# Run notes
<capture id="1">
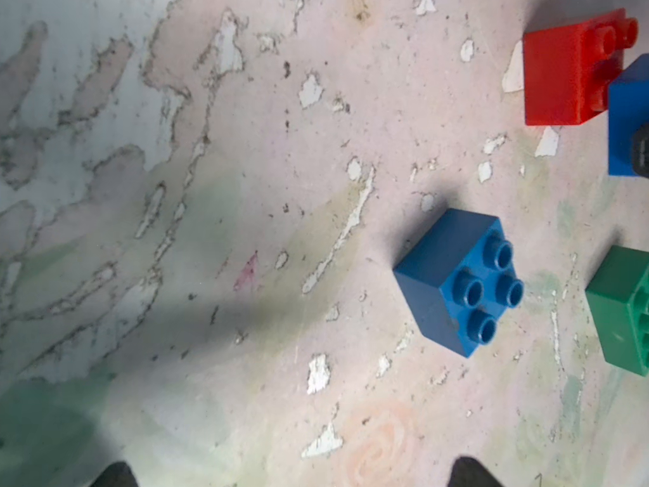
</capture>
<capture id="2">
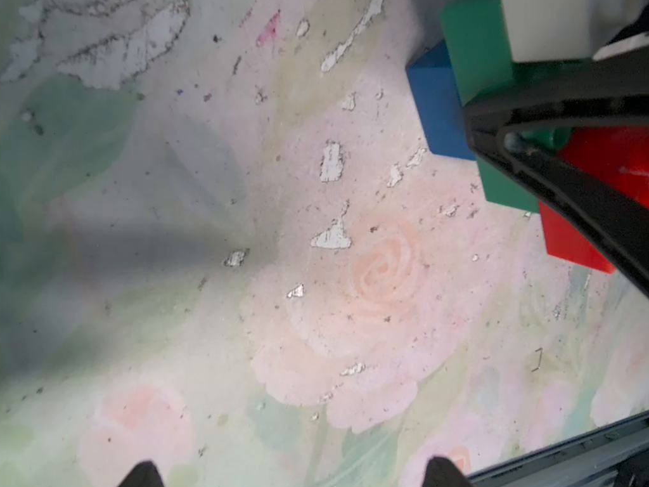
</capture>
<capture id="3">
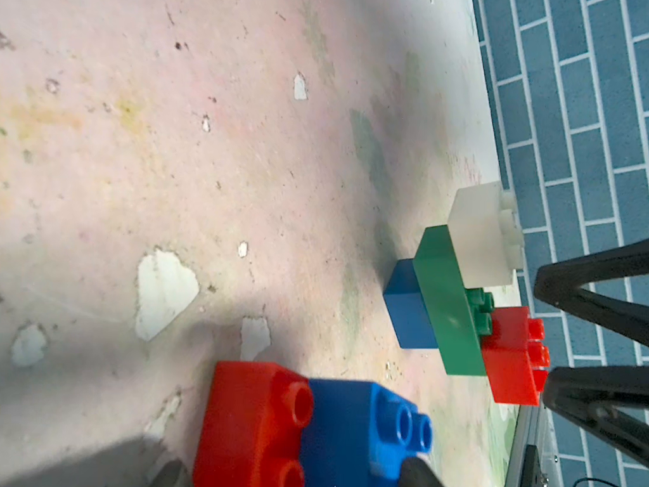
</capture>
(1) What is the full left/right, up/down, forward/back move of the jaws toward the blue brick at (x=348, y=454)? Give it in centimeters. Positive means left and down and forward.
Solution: (-1.2, -0.4, -0.1)
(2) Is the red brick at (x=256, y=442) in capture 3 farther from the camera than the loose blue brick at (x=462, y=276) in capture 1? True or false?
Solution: False.
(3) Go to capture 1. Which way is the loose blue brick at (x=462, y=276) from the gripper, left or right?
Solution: right
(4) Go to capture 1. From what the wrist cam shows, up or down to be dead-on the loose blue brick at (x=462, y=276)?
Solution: up
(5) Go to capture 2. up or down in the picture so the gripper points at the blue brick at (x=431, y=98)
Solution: up
